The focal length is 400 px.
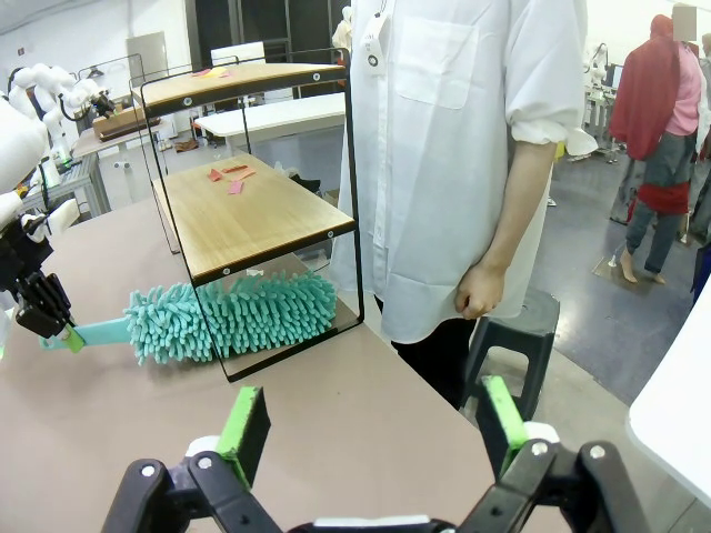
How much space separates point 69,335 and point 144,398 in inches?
5.15

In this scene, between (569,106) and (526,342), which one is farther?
(526,342)

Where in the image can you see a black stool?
[522,322]

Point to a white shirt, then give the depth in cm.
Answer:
[444,146], 58.0 cm

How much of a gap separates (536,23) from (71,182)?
2340mm

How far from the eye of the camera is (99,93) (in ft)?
6.202

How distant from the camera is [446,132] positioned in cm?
56.8

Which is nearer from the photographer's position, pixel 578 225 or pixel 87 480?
pixel 87 480

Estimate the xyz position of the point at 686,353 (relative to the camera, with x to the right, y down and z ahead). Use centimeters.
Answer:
(50.1, 11.7, 45.2)

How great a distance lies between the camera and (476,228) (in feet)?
2.063

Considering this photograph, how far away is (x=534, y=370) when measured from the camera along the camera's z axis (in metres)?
1.196

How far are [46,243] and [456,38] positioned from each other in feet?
2.023

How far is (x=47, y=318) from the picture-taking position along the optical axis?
377 mm

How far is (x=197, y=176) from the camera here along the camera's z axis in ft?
2.190

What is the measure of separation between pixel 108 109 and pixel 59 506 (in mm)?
2409

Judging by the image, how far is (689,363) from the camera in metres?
0.434

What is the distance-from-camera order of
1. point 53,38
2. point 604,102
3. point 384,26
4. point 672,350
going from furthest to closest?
point 53,38 > point 604,102 > point 384,26 > point 672,350

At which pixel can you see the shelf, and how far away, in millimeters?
[258,218], 505 millimeters

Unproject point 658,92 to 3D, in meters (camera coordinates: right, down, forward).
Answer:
(1.462, -0.890, 1.387)

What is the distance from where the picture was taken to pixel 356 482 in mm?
366
